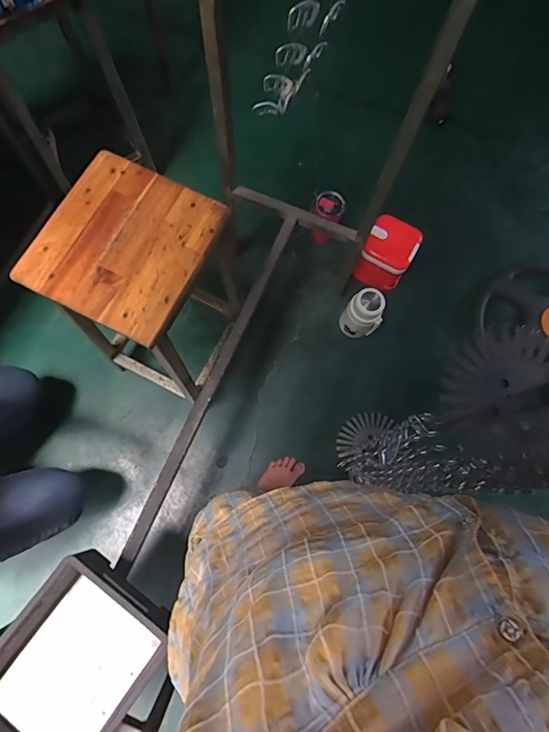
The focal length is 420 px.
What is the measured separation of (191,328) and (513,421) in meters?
1.008

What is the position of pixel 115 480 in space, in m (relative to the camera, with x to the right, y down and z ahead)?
(-0.463, 0.333, 1.234)

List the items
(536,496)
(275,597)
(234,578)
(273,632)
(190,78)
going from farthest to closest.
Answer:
(190,78) > (536,496) > (234,578) > (275,597) > (273,632)

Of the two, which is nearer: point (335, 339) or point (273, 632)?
point (273, 632)

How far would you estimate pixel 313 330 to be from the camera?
136.9 cm

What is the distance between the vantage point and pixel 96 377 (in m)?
1.297

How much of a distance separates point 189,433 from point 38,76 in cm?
148.0

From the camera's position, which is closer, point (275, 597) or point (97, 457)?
point (275, 597)

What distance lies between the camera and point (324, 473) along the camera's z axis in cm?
123.8

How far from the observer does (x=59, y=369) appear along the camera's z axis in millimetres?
1307

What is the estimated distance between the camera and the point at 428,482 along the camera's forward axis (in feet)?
2.314

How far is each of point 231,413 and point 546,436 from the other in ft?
2.863

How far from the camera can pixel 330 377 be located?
54.00 inches

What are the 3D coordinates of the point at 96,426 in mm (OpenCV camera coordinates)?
(-540, 184, 1282)

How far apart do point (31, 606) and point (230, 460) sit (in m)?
0.602

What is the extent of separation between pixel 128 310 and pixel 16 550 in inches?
25.38

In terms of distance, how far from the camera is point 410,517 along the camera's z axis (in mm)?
308

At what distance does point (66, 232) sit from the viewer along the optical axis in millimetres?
744

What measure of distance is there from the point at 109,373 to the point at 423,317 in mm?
1026

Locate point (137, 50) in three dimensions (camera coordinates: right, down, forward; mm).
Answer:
(-445, -1029, 1377)

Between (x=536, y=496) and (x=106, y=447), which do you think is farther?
(x=106, y=447)

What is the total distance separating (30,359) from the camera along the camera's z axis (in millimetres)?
1301

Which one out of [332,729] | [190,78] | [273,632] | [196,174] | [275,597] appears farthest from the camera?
[196,174]
